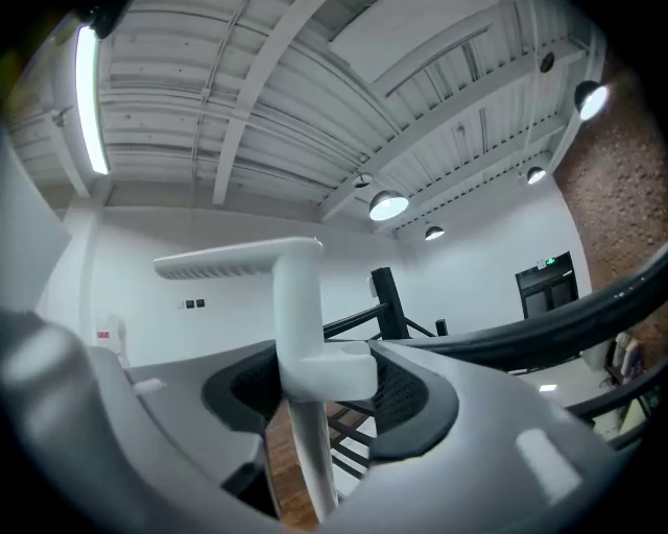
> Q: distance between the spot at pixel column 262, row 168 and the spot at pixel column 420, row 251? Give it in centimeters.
approx. 516.5 cm
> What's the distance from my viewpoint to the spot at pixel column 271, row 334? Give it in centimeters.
approx. 193.4 cm
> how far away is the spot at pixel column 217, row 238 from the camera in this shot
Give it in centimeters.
approx. 184.1 cm
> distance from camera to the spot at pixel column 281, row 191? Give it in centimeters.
approx. 248.0 cm
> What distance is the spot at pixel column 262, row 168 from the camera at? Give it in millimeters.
approx. 1891 mm
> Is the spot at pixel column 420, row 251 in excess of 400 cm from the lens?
yes
